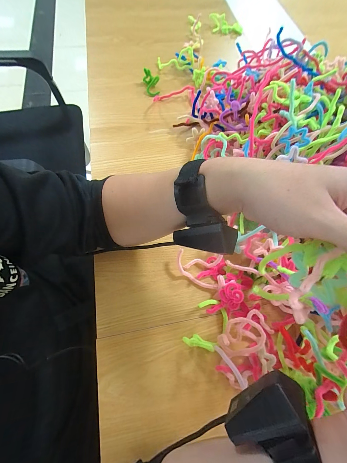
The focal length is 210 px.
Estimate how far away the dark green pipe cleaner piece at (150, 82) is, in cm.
52.9
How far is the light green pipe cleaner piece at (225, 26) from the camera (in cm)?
64.5
